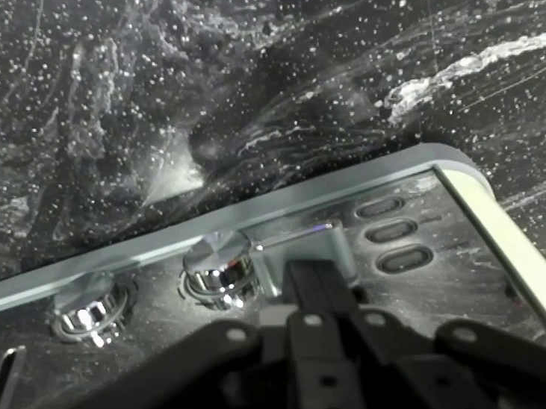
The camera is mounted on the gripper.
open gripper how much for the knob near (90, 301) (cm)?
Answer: About 2.8 centimeters
